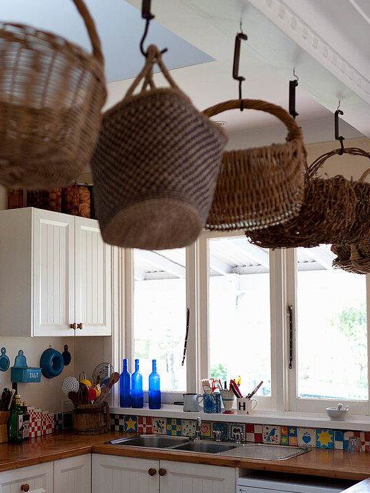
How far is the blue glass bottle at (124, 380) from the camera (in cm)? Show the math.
Edges: (124, 358), (125, 407)
True size ≈ 32.6 cm
Size in the image = sqrt((125 - 124)^2 + (407 - 358)^2) = 49 px
Focal length ≈ 680 px
Depth = focal length * true size / size in the image = 680 * 32.6 / 49 = 452.4 cm
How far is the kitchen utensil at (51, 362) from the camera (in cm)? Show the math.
Edges: (50, 346), (50, 378)
True size ≈ 21.4 cm
Size in the image = 378 - 346 = 32 px
Depth = focal length * true size / size in the image = 680 * 21.4 / 32 = 454.7 cm
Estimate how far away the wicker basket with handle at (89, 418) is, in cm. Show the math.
Edges: (72, 418), (109, 418)
True size ≈ 23.9 cm
Size in the image = 109 - 72 = 37 px
Depth = focal length * true size / size in the image = 680 * 23.9 / 37 = 439.2 cm
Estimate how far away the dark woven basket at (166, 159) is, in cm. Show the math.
Edges: (156, 46), (109, 244)
True size ≈ 38.0 cm
Size in the image = sqrt((156 - 109)^2 + (244 - 46)^2) = 204 px
Depth = focal length * true size / size in the image = 680 * 38.0 / 204 = 126.7 cm
